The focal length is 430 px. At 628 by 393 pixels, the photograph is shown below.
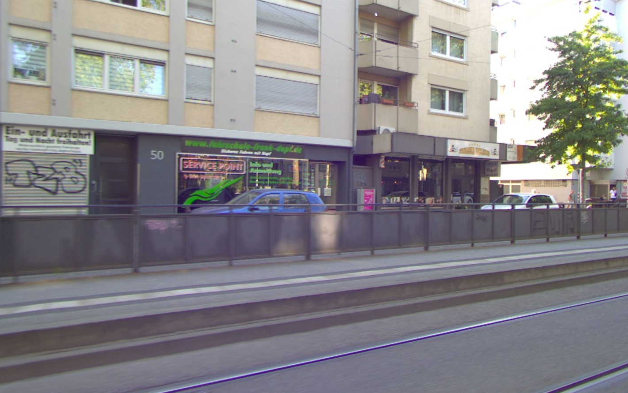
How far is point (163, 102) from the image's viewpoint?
1494cm

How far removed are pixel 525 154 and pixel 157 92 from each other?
17.3 metres

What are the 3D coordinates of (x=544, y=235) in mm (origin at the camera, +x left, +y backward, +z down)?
(-5990, -11314, 969)

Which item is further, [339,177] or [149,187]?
[339,177]

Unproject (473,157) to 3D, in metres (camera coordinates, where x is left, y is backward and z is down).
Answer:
(-8.53, -23.11, -2.01)

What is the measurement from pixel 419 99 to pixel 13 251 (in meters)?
18.5

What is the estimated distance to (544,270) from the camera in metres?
7.21

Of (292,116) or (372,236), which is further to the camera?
(292,116)

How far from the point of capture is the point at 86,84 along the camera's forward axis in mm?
13811

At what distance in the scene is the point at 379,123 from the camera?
19.2 meters

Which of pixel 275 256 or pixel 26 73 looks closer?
pixel 275 256

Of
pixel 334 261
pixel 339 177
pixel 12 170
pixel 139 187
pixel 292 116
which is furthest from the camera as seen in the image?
pixel 339 177

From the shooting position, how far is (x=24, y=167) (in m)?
13.1

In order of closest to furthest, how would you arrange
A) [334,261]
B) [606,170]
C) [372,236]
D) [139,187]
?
[334,261] < [372,236] < [139,187] < [606,170]

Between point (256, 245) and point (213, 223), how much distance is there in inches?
33.4

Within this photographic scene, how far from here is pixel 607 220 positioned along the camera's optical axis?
1294cm

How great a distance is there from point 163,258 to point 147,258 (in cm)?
23

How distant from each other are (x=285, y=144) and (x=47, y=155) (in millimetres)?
8210

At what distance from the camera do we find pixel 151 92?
14821 mm

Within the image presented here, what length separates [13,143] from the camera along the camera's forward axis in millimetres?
12905

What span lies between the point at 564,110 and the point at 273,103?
46.6 ft

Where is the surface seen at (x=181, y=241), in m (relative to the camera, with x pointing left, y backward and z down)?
(2.00, -6.58, 0.66)

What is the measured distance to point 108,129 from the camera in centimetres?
1444
